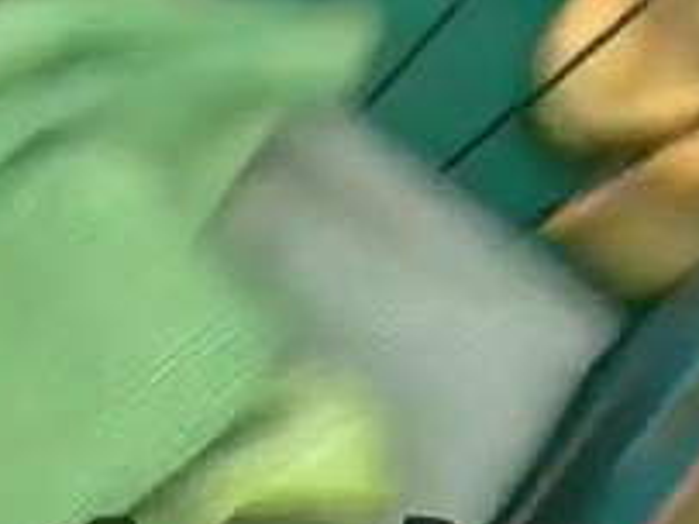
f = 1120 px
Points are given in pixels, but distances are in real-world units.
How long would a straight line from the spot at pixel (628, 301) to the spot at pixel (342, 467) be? 6.4 inches
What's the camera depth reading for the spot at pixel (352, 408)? 8.1 inches
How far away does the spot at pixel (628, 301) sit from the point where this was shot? 13.5 inches
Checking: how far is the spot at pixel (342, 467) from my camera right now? 8.0 inches
